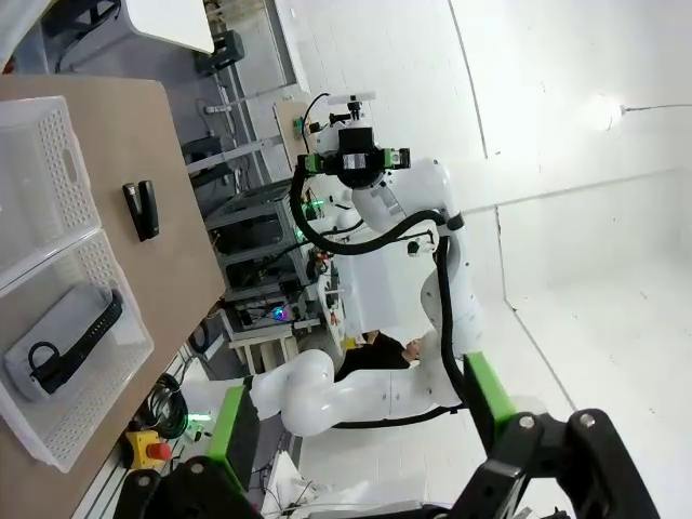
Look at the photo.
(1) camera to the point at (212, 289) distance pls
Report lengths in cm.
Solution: 98.6
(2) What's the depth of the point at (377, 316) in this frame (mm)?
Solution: 2812
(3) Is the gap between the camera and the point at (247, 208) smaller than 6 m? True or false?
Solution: True
